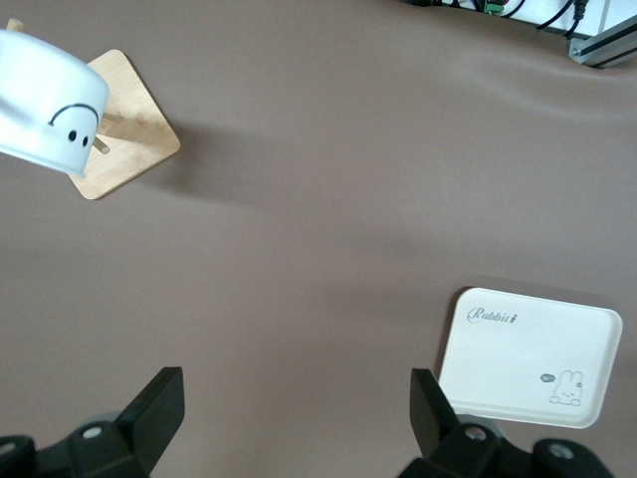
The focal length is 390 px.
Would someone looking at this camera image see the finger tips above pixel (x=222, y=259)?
No.
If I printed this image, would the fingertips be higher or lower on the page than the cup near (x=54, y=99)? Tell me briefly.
The fingertips are lower in the image.
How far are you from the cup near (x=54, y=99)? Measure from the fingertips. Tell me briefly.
My estimate: 284 millimeters.
